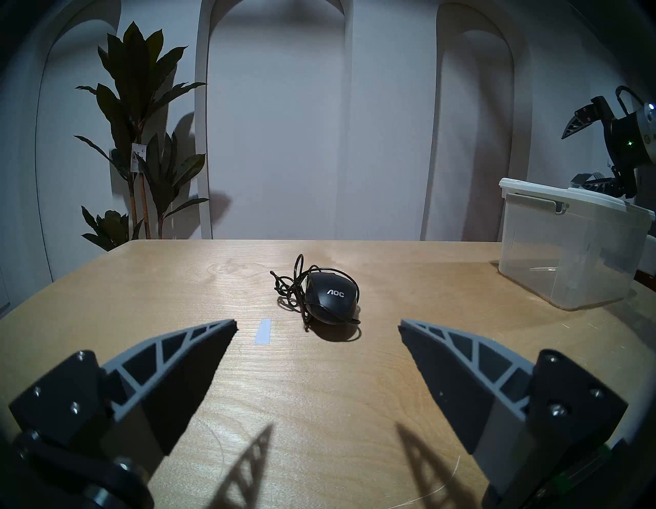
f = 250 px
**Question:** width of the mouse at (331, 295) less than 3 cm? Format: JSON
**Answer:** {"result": false}

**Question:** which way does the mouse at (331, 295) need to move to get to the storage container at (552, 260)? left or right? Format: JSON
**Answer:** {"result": "right"}

